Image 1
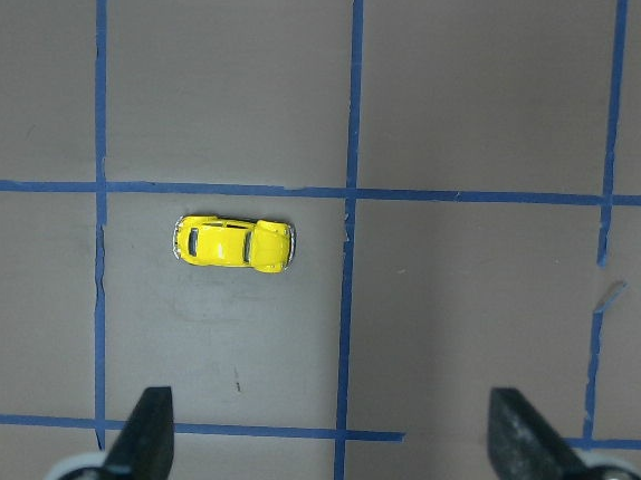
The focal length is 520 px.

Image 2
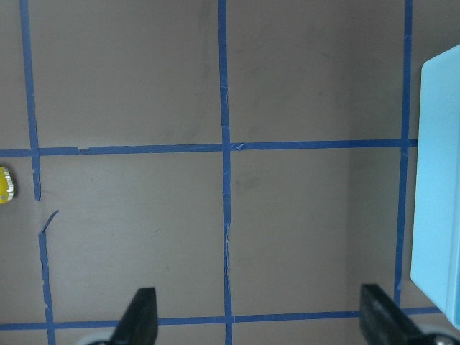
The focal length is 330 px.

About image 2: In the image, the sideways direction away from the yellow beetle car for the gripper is right.
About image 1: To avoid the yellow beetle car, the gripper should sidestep right.
